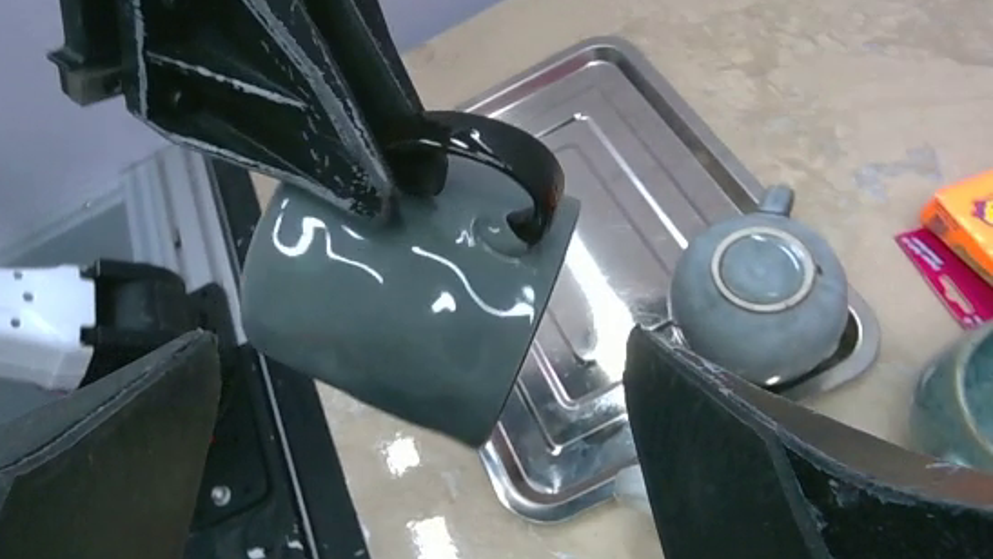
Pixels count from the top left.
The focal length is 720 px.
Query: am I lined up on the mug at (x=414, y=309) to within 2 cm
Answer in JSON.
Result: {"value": false}
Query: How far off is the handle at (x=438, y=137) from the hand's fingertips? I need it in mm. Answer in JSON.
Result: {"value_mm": 60}
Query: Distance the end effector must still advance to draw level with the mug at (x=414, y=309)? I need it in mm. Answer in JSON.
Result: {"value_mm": 34}
